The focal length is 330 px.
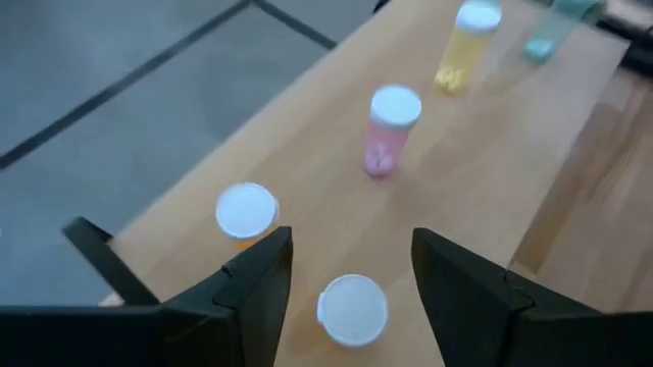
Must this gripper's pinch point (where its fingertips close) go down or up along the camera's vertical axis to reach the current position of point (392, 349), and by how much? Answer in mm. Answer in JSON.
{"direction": "down", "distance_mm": 68}

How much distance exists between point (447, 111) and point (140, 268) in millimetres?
234

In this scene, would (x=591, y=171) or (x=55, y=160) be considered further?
(x=55, y=160)

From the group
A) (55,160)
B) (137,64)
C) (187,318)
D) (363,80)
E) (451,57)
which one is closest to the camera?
(187,318)

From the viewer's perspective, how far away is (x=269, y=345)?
0.255 feet

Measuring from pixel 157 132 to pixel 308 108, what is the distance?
142.0 centimetres

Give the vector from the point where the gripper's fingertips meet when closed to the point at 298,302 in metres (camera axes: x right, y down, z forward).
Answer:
(-0.027, 0.046, 0.076)

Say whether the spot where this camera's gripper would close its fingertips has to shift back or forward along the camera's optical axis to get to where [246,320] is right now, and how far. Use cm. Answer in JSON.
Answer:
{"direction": "back", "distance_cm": 5.0}

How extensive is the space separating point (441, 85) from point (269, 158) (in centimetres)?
14.7

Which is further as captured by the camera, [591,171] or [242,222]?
[591,171]

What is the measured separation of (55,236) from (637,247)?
5.349ft

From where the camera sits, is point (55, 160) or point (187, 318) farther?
point (55, 160)

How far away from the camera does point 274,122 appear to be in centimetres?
24.4

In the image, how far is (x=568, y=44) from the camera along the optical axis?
0.948 ft

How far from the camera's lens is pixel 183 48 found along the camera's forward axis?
1.685 meters

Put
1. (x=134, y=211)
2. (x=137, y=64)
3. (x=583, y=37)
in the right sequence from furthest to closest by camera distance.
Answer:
(x=137, y=64) > (x=134, y=211) > (x=583, y=37)

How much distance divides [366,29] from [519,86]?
13.7 centimetres

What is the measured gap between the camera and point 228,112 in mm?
1505

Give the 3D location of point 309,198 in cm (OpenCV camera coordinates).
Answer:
(-1.2, 0.8, 21.6)

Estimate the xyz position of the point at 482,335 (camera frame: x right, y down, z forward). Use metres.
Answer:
(0.032, 0.031, 0.069)

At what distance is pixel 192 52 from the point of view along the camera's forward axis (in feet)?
5.482

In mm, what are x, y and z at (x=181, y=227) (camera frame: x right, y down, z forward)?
(-92, 26, 204)

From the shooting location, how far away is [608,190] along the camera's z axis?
1.275ft

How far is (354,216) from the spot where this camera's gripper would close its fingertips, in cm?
10.1

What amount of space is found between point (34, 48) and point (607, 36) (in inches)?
90.56

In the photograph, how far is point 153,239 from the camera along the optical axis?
7.91 inches

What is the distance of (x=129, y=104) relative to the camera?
1516 millimetres
